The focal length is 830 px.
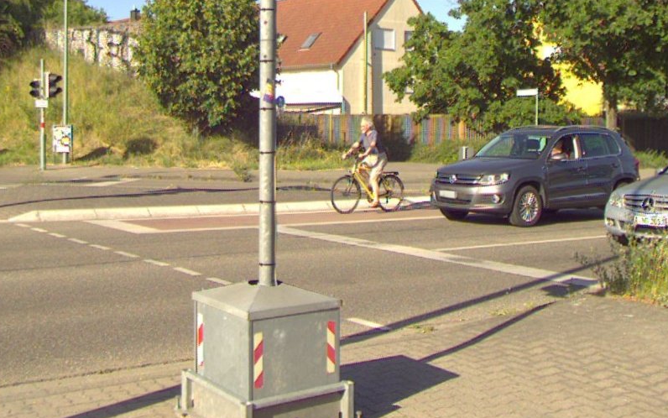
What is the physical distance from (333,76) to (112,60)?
22248 mm

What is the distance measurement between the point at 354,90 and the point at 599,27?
22.6 m

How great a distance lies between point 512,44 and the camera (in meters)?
33.5

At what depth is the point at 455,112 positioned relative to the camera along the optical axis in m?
35.4

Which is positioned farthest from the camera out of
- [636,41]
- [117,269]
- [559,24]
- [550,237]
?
[636,41]

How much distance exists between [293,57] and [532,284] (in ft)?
157

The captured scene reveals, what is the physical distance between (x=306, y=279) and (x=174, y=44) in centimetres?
2193

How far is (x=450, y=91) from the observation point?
39.5 m

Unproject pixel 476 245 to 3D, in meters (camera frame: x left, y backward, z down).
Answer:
(-1.83, -11.21, 0.44)

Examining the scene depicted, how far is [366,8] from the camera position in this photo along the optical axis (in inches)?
2133

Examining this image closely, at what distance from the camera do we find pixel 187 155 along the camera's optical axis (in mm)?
28163

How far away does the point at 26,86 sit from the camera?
101 feet

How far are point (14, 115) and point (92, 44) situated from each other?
5054mm

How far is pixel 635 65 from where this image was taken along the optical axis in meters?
32.3

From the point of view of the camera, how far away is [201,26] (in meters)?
27.9

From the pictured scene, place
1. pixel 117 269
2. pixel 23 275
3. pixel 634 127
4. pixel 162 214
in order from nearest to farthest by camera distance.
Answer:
pixel 23 275 < pixel 117 269 < pixel 162 214 < pixel 634 127

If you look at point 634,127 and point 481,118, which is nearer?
point 481,118

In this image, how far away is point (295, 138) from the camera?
3026 cm

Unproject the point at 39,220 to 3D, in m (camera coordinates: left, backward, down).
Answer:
(4.62, -12.65, 0.19)

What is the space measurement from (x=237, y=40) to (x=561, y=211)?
592 inches

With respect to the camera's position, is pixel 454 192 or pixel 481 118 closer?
pixel 454 192

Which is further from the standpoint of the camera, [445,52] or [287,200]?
[445,52]

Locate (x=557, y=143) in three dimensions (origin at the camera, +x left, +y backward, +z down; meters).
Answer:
(-4.17, -16.12, -1.22)
